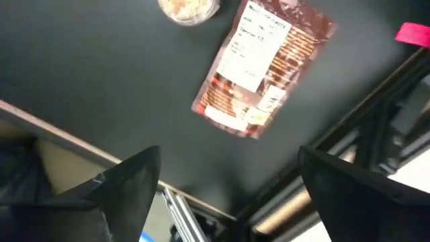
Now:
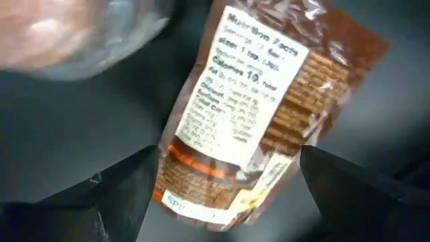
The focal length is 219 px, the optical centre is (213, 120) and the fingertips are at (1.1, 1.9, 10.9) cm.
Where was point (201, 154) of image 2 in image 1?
[229, 81]
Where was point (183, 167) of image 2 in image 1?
[218, 89]
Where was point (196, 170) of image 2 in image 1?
[226, 91]
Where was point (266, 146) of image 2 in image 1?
[267, 80]
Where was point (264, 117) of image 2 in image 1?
[266, 63]
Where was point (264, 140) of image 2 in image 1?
[266, 76]
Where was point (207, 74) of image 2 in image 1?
[236, 36]
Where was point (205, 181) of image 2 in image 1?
[230, 98]
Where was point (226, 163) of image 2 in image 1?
[243, 88]
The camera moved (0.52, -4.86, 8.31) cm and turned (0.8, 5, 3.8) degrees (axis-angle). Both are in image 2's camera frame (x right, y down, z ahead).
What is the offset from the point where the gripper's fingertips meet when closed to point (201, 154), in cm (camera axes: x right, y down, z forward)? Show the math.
Same point in image 1: (229, 81)
Lens distortion: small
With the camera's turn undone = (229, 81) rotated by (-0.8, -5, -3.8) degrees = (207, 84)
Disparity in y = 84 - 154 = -70 px
Pixels from centre = 84 - 120 = -36 px
Depth = (focal length × move down - pixels from centre × move ahead) / disparity = (219 × (-4.86) - (-36) × 8.31) / (-70) = (-1064.34 - (-299.16)) / (-70) = -765.18 / (-70) = 10.9 cm
Right of the camera = (x - centre x) × depth / focal length = (201 - 213) × 10.9 / 219 = -0.6 cm
Down from the camera = (y - centre y) × depth / focal length = (154 - 120) × 10.9 / 219 = 1.7 cm
From the fingertips = (right, down, depth) - fingertips = (-0.6, 1.7, 10.9) - (1.1, 1.9, 10.9) = (-1.7, -0.2, 0.0) cm
Between the fingers? yes
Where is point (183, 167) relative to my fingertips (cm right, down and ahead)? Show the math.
Same point in image 1: (218, 89)
Lens distortion: small
With the camera's turn undone = (218, 89) rotated by (-0.8, -5, -3.8) degrees = (197, 92)
Disparity in y = 92 - 167 = -75 px
Pixels from centre = 92 - 120 = -28 px
Depth = (focal length × move down - pixels from centre × move ahead) / disparity = (219 × (-4.86) - (-28) × 8.31) / (-75) = (-1064.34 - (-232.68)) / (-75) = -831.66 / (-75) = 11.1 cm
Right of the camera = (x - centre x) × depth / focal length = (183 - 213) × 11.1 / 219 = -1.5 cm
Down from the camera = (y - centre y) × depth / focal length = (167 - 120) × 11.1 / 219 = 2.4 cm
From the fingertips = (right, down, depth) - fingertips = (-1.5, 2.4, 11.1) - (1.1, 1.9, 10.9) = (-2.6, 0.5, 0.2) cm
Between the fingers? maybe
